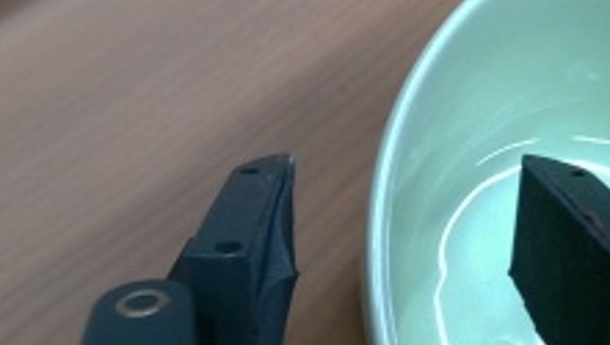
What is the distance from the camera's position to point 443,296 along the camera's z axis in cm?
14.1

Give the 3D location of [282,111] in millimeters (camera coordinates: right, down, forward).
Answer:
(-5, -16, 154)

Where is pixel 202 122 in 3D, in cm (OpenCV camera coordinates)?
(-2.5, -1.2, 15.0)

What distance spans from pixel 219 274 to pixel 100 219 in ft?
0.251

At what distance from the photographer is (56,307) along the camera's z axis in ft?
0.441

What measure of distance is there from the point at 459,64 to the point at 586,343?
0.053 meters

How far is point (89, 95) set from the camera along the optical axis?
149 mm

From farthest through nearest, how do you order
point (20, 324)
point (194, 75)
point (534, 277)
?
point (194, 75)
point (20, 324)
point (534, 277)

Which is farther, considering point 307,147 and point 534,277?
point 307,147

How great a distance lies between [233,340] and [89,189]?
0.264ft

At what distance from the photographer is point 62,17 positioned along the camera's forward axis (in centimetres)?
15.3

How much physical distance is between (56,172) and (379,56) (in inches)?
3.38

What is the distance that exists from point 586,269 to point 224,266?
0.047m

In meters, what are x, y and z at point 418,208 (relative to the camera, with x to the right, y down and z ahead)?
(0.026, 0.008, 0.136)

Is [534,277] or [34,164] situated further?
[34,164]

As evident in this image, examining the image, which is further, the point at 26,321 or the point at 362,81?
the point at 362,81

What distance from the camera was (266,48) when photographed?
15.8 centimetres

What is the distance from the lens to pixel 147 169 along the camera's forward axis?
0.477 feet

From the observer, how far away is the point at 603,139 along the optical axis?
0.485ft

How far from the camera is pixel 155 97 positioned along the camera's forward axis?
5.93 inches

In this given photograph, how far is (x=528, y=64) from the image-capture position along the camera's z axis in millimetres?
128

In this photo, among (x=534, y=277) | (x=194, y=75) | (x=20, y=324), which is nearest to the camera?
(x=534, y=277)

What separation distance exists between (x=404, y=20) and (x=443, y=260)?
0.068 metres
